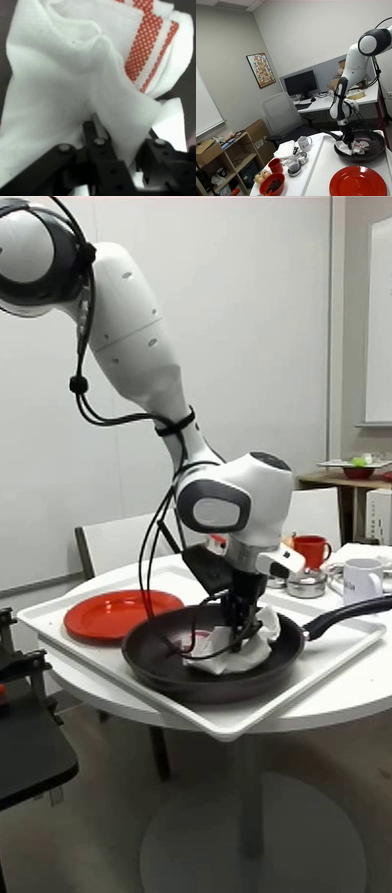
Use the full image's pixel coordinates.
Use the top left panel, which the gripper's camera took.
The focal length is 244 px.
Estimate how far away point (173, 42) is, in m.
0.144
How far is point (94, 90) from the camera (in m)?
0.145
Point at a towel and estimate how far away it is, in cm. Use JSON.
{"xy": [48, 97], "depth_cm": 15.1}
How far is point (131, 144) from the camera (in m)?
0.132
